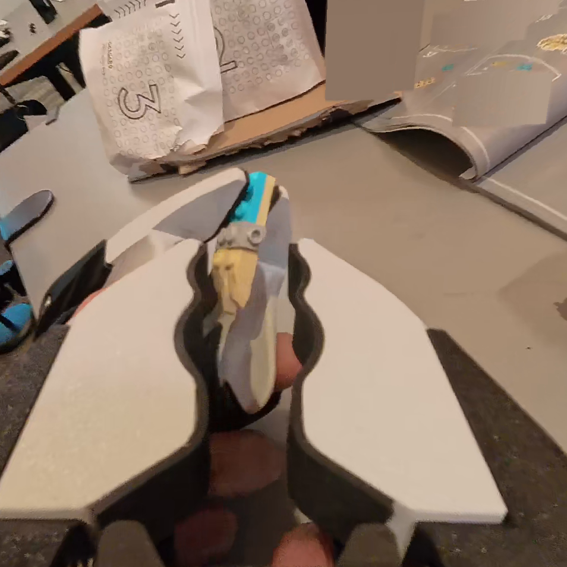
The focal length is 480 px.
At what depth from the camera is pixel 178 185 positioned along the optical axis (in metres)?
0.416

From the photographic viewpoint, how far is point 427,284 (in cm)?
25.2

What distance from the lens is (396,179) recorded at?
31.0cm

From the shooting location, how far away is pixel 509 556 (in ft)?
0.201

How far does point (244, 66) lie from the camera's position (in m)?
0.403

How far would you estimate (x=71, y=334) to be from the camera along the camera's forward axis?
89mm

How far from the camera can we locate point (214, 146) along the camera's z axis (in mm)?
423

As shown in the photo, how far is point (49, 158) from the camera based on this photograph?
1.917ft

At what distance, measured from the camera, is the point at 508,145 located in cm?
26.4
